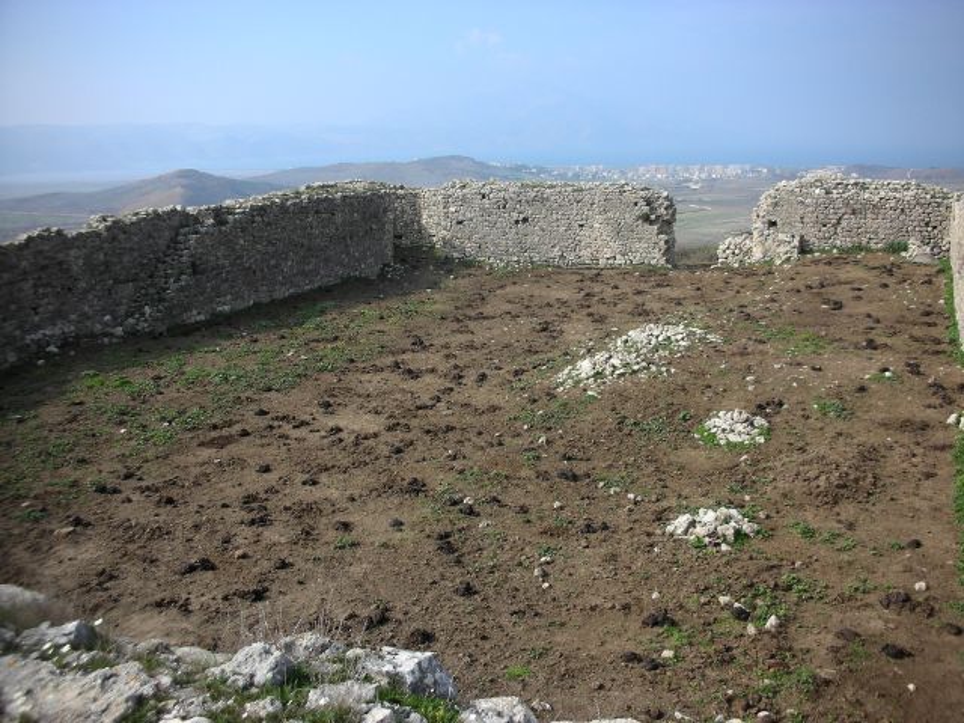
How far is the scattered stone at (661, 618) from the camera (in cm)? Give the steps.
Opposite edges: (641, 622), (674, 620)
Physical size ~ 32.2 cm
Size in the image = sqrt((674 - 641)**2 + (622 - 620)**2) = 33 px
Focal length ~ 740 px
Distance = focal length * physical size / size in the image = 740 * 32.2 / 33 = 722.1 cm
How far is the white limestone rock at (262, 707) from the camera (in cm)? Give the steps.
Opposite edges: (241, 715), (283, 704)
Physical size ~ 24.1 cm
Size in the image = sqrt((283 - 241)**2 + (715 - 704)**2) = 43 px
Distance = focal length * physical size / size in the image = 740 * 24.1 / 43 = 414.7 cm
